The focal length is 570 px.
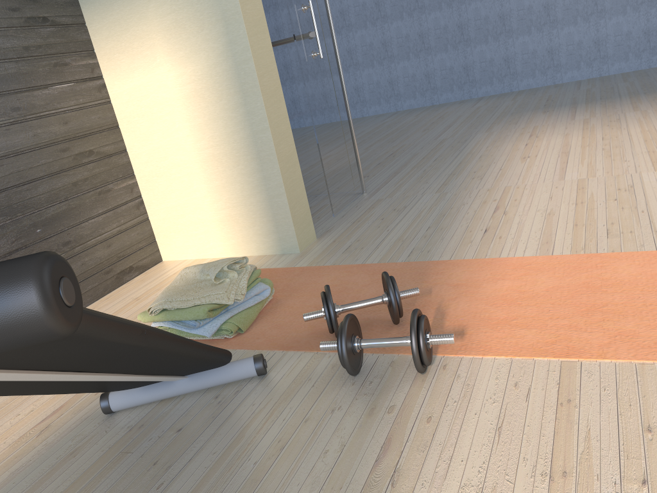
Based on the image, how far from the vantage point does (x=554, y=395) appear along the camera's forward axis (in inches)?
53.3

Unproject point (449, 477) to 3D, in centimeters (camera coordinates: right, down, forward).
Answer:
(25, 48, 118)

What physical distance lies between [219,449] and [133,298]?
143cm

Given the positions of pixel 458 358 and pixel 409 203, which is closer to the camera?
pixel 458 358

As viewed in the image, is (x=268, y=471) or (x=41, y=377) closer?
(x=41, y=377)

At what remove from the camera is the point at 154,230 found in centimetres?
312

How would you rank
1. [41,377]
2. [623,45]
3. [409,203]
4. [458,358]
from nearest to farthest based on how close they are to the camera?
[41,377] → [458,358] → [409,203] → [623,45]

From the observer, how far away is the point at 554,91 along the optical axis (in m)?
6.28

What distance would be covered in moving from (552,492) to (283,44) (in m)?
3.03

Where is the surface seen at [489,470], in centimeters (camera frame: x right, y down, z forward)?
(33, 46, 117)

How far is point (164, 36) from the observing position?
104 inches

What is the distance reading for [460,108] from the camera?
6.62 meters

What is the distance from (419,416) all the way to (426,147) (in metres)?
3.63

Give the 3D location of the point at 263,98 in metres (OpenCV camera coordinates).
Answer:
(-0.29, -0.67, 2.57)

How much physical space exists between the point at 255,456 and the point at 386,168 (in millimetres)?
3155

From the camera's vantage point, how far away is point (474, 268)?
216 centimetres

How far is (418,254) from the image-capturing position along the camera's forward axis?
7.98ft

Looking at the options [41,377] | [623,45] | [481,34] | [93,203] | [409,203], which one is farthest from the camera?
[481,34]

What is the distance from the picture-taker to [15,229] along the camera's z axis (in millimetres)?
2406

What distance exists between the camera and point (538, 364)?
1.49 m

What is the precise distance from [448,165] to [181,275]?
226 centimetres

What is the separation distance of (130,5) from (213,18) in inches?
18.0
